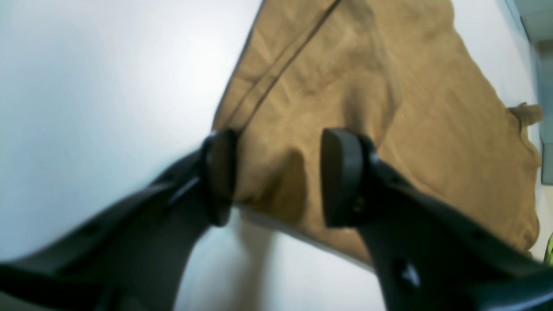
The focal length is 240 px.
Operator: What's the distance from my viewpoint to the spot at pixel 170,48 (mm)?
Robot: About 108 mm
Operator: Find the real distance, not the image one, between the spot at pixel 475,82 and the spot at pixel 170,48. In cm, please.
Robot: About 34.2 cm
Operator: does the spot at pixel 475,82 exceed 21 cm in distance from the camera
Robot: Yes
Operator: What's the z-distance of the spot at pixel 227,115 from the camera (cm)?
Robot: About 12.0 cm
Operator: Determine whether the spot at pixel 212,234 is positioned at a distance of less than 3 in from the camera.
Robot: No
